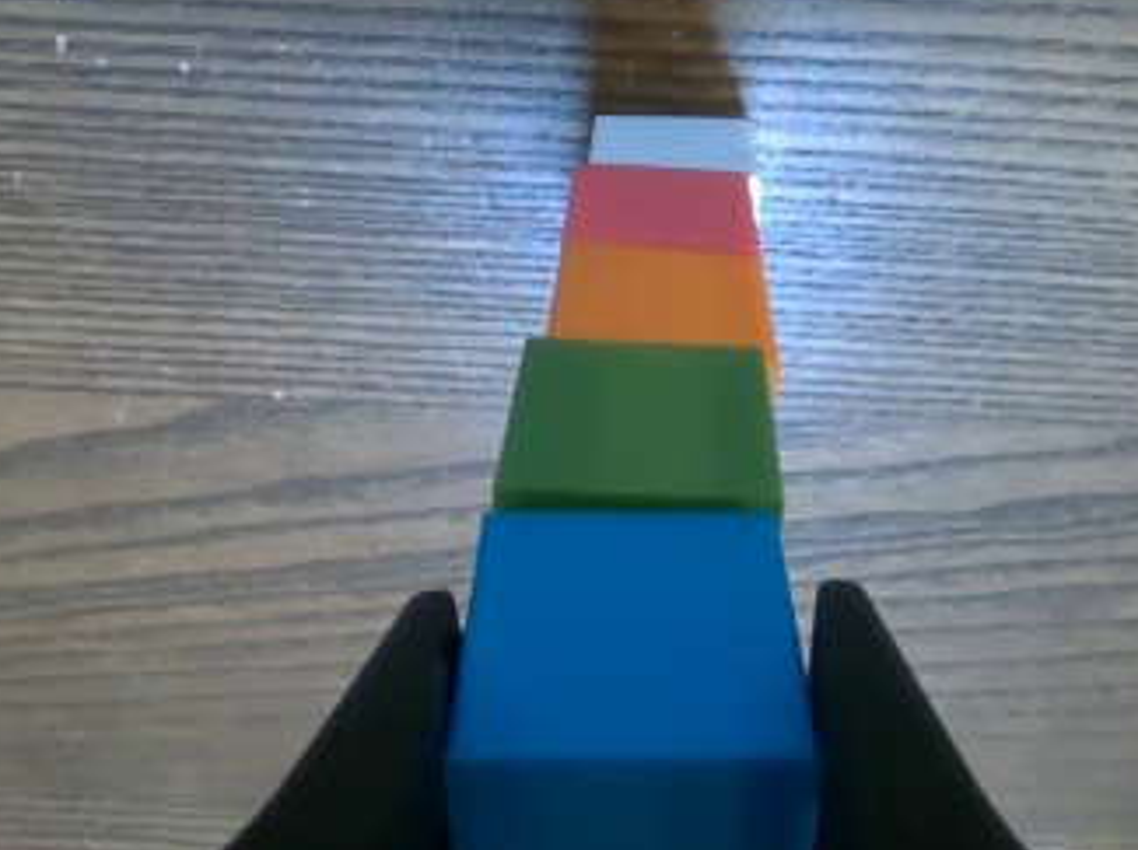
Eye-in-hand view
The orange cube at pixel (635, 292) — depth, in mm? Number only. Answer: 137
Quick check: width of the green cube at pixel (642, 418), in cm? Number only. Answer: 2.4
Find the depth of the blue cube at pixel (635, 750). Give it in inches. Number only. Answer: 3.0
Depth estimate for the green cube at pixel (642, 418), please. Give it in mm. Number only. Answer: 106
